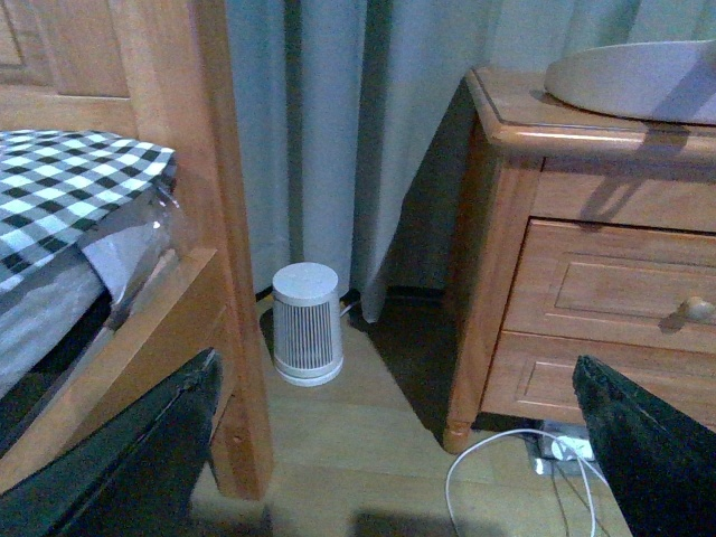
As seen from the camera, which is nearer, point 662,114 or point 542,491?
point 662,114

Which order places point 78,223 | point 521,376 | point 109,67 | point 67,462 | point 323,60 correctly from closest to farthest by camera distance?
point 67,462 → point 78,223 → point 109,67 → point 521,376 → point 323,60

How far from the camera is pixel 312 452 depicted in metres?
0.71

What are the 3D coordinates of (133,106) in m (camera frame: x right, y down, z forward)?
(-0.170, -0.127, 0.337)

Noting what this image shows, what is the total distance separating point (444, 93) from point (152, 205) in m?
0.57

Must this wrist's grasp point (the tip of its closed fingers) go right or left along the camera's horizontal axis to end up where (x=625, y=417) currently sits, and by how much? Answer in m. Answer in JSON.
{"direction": "right", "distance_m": 0.042}

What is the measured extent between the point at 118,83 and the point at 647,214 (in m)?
0.47

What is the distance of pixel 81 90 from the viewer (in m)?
0.34

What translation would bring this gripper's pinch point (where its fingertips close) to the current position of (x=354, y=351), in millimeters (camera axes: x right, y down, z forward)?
(-16, 137, 812)

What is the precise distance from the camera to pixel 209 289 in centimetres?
38.8

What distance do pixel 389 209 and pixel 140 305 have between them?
58.1cm

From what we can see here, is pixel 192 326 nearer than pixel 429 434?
Yes

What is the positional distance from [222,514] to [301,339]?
29.2 centimetres

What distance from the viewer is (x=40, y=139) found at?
12.70 inches

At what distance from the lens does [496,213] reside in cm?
44.9

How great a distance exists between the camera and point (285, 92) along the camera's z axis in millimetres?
774

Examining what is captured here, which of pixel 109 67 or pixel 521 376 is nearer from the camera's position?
pixel 109 67

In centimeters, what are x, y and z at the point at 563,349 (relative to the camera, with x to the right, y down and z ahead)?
(23.9, 8.8, 51.6)

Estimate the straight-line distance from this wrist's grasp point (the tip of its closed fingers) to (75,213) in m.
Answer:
0.23

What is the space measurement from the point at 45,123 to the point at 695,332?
64.3cm

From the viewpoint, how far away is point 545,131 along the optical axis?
1.277ft

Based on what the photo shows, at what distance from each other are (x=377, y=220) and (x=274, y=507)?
505 mm

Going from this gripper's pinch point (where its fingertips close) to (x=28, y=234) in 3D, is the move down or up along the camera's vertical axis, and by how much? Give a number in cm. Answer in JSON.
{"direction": "up", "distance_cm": 4.2}

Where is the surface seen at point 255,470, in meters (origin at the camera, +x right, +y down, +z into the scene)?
(-0.128, 0.246, 0.557)

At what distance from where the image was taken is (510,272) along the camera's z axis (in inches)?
18.82

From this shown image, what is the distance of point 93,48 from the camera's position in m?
0.32

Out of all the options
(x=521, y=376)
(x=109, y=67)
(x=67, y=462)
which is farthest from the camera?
(x=521, y=376)
